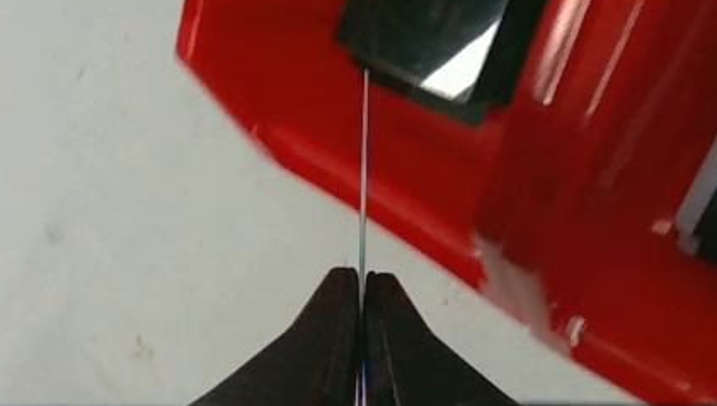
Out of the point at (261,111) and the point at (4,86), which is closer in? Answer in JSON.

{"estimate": "point at (261,111)"}

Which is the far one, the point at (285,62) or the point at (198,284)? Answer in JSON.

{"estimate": "point at (198,284)"}

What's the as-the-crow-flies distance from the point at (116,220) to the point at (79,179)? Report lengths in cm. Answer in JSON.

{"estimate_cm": 4.0}

